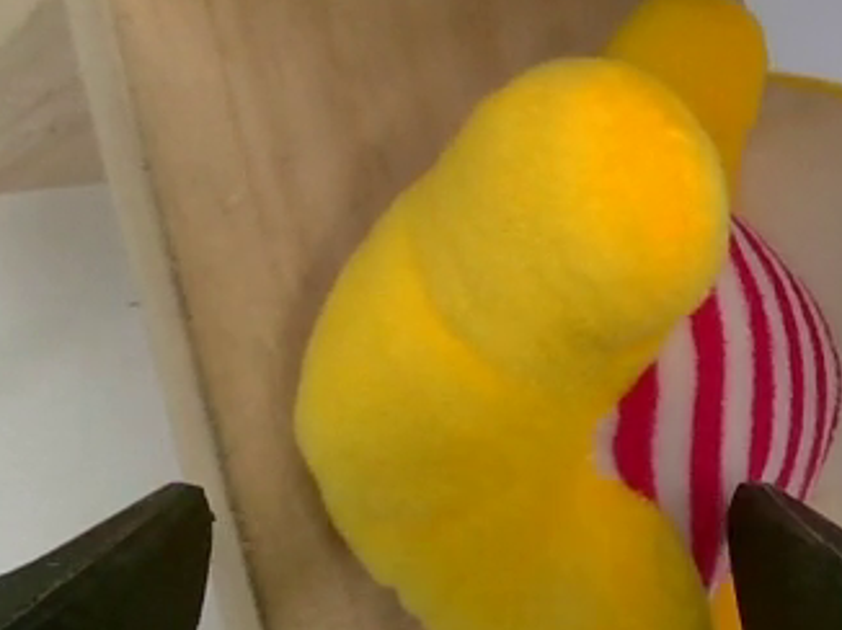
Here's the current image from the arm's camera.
**What lateral offset separates the shelved toy at <533, 331> from the gripper's fingertips, in cm? Roughly is fine.**
1 centimetre to the right

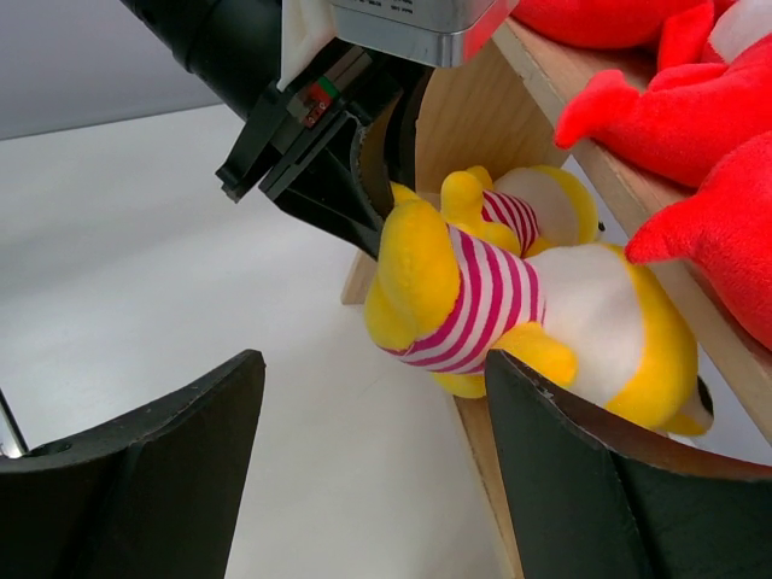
**What lateral offset separates the held toy at <483, 302> from the gripper's fingertips, in cm? Roughly is fine.**
5 centimetres to the right

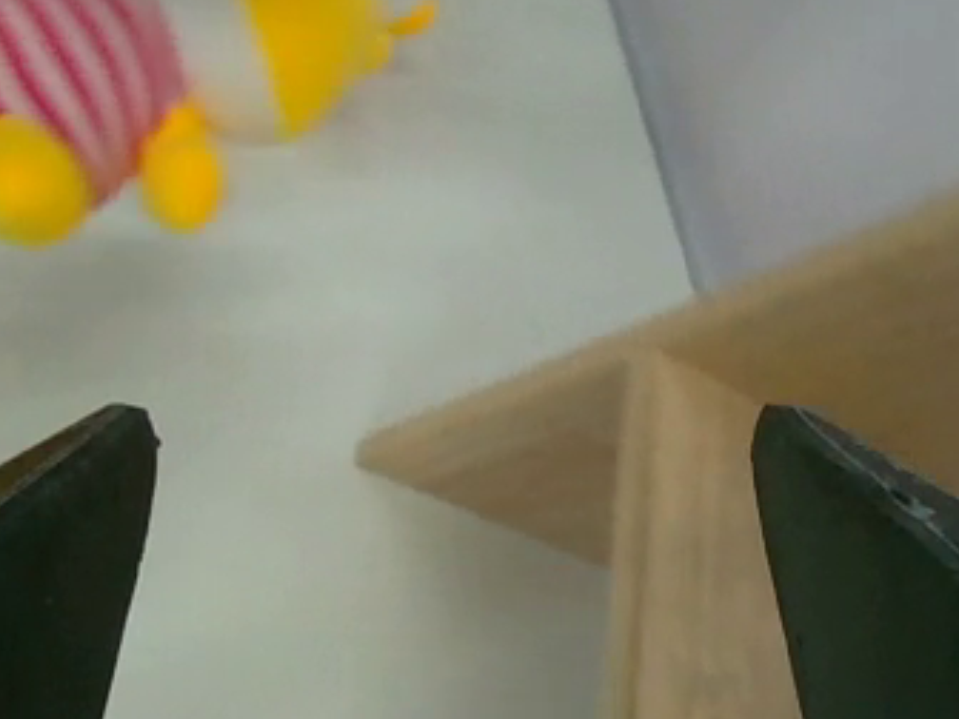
**What lateral offset separates the shelf leg at <706, 671> from the gripper's fingertips, in cm? Roughly is fine.**
8 centimetres to the right

